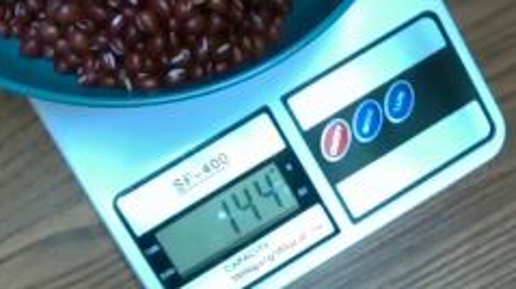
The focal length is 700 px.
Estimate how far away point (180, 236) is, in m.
0.263
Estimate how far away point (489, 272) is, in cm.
28.9
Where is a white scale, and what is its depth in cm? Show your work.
Position in the image: (249, 177)
Opposite edges: (107, 224), (452, 19)
Apparent size = sqrt((452 - 107)^2 + (224 - 19)^2) = 401 px
Real size ≈ 15.2 cm
Distance = focal length * real size / apparent size = 700 * 15.2 / 401 = 26.5 cm
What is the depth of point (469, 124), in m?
0.273
